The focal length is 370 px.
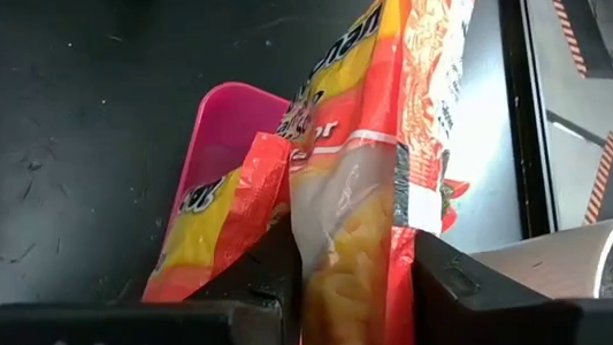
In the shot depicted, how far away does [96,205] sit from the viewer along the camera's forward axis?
0.637 feet

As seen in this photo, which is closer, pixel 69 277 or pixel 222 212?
pixel 222 212

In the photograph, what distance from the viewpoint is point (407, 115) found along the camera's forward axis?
0.260 ft

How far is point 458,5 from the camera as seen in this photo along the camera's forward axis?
89mm

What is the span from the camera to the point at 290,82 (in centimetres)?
26.6

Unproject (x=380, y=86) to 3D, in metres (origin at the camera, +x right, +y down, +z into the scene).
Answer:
(0.016, -0.018, 0.080)

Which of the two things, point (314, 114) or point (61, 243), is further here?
point (61, 243)

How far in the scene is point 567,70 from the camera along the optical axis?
7.737 ft

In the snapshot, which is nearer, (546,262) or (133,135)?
(546,262)

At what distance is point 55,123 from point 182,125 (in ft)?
0.208

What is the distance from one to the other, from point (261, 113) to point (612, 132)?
3049mm

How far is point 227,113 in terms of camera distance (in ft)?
0.580

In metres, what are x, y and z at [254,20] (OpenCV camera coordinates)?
(-0.037, -0.109, 0.264)

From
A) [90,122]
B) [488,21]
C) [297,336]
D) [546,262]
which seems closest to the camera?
[297,336]

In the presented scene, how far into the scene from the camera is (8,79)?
18.8cm

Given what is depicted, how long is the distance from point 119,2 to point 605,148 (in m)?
2.921

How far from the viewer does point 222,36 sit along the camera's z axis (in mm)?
249

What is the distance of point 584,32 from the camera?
2.612m

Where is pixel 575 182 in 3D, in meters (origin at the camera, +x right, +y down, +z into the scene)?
(1.519, 0.055, 2.073)

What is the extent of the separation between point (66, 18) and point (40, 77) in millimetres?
38

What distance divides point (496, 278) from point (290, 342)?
0.040 meters

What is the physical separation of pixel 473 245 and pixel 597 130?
8.821 feet

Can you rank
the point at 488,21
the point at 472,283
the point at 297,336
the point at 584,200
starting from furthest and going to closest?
the point at 584,200
the point at 488,21
the point at 297,336
the point at 472,283
